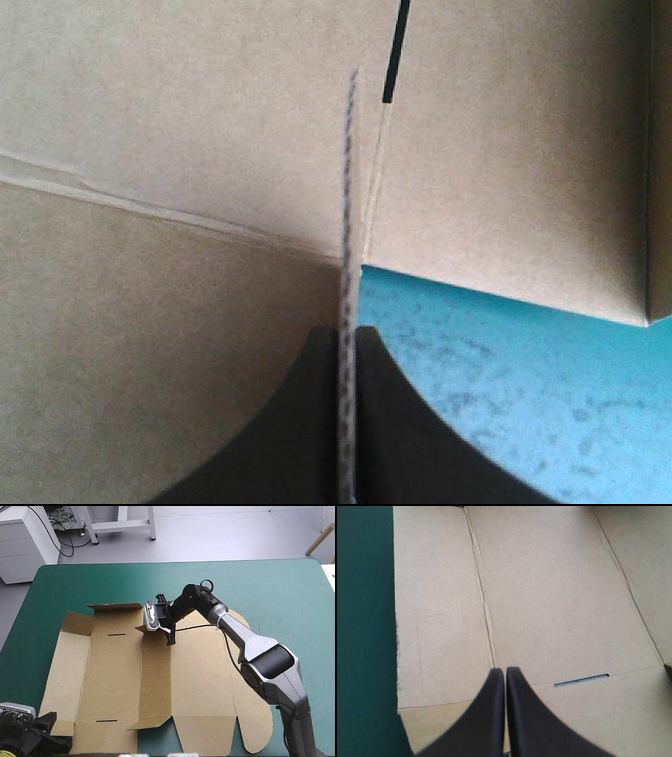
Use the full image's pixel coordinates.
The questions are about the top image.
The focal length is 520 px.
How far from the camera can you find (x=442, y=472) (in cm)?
6.6

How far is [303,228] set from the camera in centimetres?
19.0

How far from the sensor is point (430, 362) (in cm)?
19.2

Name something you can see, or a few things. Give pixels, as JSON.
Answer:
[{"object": "box", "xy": [158, 126]}]

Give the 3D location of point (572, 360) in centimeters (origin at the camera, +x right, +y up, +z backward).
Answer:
(9.5, -5.3, -20.9)

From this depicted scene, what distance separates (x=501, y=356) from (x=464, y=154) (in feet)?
0.269

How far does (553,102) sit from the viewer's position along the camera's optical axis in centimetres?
23.6

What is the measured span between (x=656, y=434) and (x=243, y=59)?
22.1 centimetres

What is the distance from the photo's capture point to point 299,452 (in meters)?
0.071

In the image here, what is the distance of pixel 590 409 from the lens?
0.205m

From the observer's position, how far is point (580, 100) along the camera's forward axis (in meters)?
0.241

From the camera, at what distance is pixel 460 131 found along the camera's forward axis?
0.716ft

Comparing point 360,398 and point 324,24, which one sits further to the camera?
point 324,24

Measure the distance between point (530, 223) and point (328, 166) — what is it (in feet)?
0.293

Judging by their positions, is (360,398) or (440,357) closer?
(360,398)

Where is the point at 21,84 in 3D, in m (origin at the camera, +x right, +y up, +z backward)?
(-0.103, 0.047, -0.173)

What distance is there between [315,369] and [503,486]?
4.2 centimetres

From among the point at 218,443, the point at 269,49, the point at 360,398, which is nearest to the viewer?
the point at 360,398
